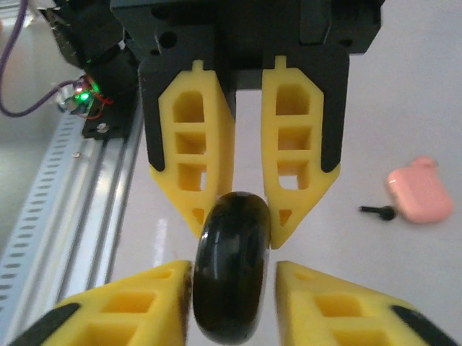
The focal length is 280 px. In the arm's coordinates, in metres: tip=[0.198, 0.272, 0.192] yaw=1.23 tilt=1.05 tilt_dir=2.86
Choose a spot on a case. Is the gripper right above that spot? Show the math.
Case: pixel (420, 190)
Going straight down, the gripper lands at: (233, 274)
Error right in the picture ~ 0.166 m
Error up in the picture ~ 0.113 m
Picture right, in the arm's axes = (cos(yaw), sin(yaw)) = (cos(1.23), sin(1.23)) = (0.334, 0.942)
Picture up, in the arm's axes = (-sin(yaw), cos(yaw)) = (-0.942, 0.334)
Move = error right * picture right + error up * picture up = 0.166 * (0.334, 0.942) + 0.113 * (-0.942, 0.334) = (-0.051, 0.194) m
Goal = tip + move = (0.198, 0.272) + (-0.051, 0.194) = (0.147, 0.466) m
Length of the move = sqrt((-0.051)**2 + 0.194**2) = 0.201 m
Lined up (within 0.02 m)? 0.201 >= 0.02, so no
